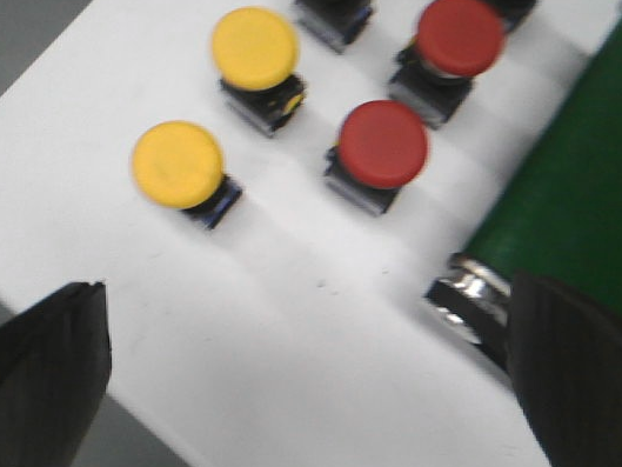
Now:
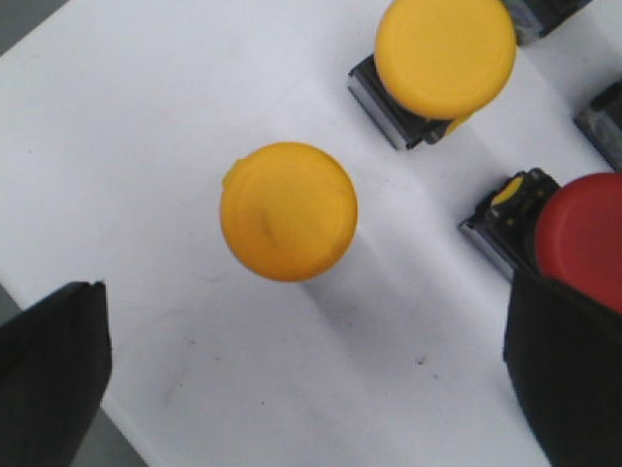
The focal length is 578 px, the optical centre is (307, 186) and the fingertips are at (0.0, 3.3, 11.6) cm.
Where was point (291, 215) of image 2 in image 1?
[178, 163]
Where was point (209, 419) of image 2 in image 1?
[169, 359]
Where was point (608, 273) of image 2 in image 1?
[384, 161]
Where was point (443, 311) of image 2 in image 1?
[328, 244]
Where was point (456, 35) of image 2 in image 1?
[258, 36]
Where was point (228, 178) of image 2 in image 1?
[135, 148]
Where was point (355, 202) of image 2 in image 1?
[219, 151]
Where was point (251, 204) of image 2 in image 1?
[150, 161]
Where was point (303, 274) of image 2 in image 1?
[193, 199]
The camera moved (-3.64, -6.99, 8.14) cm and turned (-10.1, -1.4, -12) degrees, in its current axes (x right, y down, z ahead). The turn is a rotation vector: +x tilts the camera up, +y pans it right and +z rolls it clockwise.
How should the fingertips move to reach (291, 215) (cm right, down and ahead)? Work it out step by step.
In image 1: (178, 163)
Lens distortion: small
Without the rotation = (178, 163) rotated by (10.1, 1.4, 12) degrees = (208, 35)
Disparity in y = 35 - 215 = -180 px
Pixels from centre = 35 - 186 = -151 px
Depth = (focal length * move down - pixels from centre * move ahead) / disparity = (578 * (-6.99) - (-151) * 8.14) / (-180) = (-4040.22 - (-1229.14)) / (-180) = -2811.08 / (-180) = 15.6 cm
Right of the camera = (x - centre x) * depth / focal length = (291 - 307) * 15.6 / 578 = -0.4 cm
Down from the camera = (y - centre y) * depth / focal length = (215 - 186) * 15.6 / 578 = 0.8 cm
Offset = (right, down, depth) - fingertips = (-0.4, 0.8, 15.6) - (0.0, 3.3, 11.6) = (-0.4, -2.5, 4.0) cm
Between the fingers? no
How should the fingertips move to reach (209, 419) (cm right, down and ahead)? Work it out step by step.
In image 1: (169, 359)
Lens distortion: small
Without the rotation = (169, 359) rotated by (10.1, 1.4, 12) degrees = (167, 223)
Disparity in y = 223 - 419 = -196 px
Pixels from centre = 223 - 186 = 37 px
Depth = (focal length * move down - pixels from centre * move ahead) / disparity = (578 * (-6.99) - 37 * 8.14) / (-196) = (-4040.22 - 301.18) / (-196) = -4341.4 / (-196) = 22.1 cm
Right of the camera = (x - centre x) * depth / focal length = (209 - 307) * 22.1 / 578 = -3.7 cm
Down from the camera = (y - centre y) * depth / focal length = (419 - 186) * 22.1 / 578 = 8.9 cm
Offset = (right, down, depth) - fingertips = (-3.7, 8.9, 22.1) - (0.0, 3.3, 11.6) = (-3.7, 5.6, 10.5) cm
Between the fingers? no
